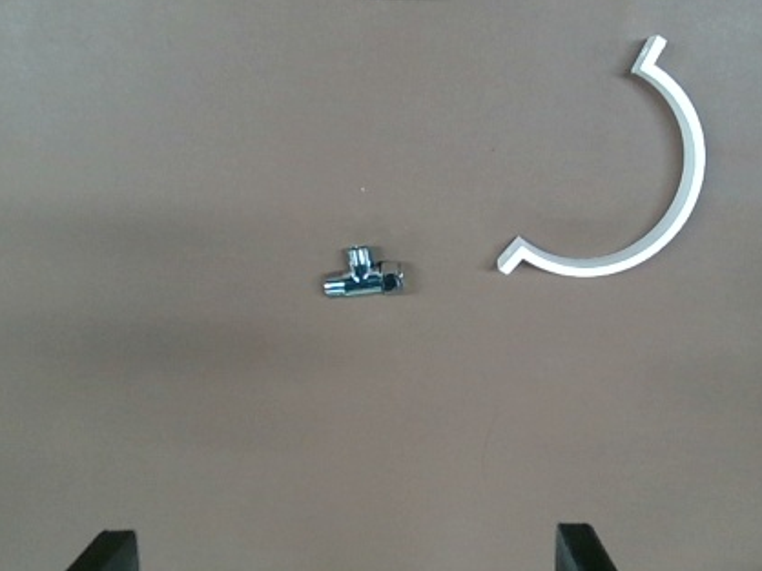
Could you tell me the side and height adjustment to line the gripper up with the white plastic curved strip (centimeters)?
right by 19.9 cm / up by 6.0 cm
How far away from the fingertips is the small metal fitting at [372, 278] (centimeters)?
about 36.9 cm
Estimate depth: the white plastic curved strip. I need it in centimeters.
about 50.7 cm
